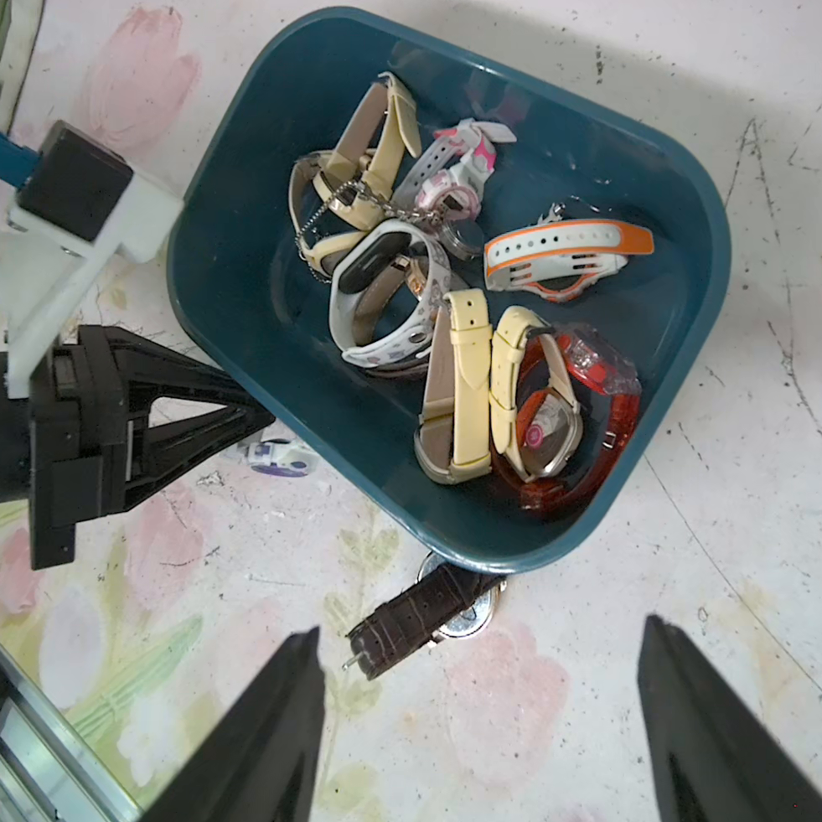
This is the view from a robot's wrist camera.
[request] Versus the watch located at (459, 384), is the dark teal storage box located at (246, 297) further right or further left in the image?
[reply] Left.
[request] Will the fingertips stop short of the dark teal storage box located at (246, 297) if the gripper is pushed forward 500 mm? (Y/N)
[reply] N.
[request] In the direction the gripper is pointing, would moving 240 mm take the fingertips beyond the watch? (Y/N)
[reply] Y.
